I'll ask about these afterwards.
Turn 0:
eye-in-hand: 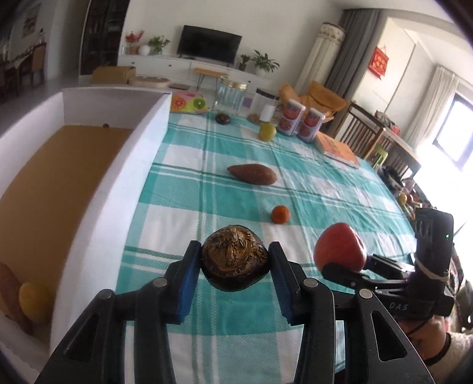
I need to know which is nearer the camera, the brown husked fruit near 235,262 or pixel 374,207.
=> The brown husked fruit near 235,262.
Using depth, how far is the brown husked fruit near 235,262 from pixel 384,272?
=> 22.2 cm.
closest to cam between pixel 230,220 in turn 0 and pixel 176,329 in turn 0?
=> Pixel 176,329 in turn 0.
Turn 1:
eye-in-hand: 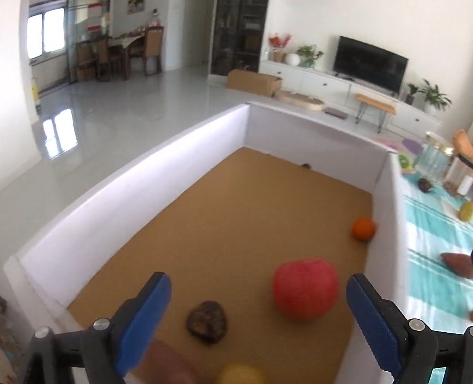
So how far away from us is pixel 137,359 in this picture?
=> 6.1 cm.
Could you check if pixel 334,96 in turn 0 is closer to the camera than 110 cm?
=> No.
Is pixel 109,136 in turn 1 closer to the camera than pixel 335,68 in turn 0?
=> Yes.
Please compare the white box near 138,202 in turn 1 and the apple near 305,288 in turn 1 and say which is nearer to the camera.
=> The apple.
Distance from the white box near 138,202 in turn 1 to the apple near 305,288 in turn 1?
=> 20.7 cm.
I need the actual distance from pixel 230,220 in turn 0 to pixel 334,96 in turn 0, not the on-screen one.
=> 247.2 cm.
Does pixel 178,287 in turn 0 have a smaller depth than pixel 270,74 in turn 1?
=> Yes.
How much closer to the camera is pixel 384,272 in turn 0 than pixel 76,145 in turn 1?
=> 150.2 cm.
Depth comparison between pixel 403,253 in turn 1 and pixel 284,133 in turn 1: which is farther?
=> Pixel 284,133 in turn 1.
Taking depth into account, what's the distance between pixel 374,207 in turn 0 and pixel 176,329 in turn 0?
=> 60.7 cm.
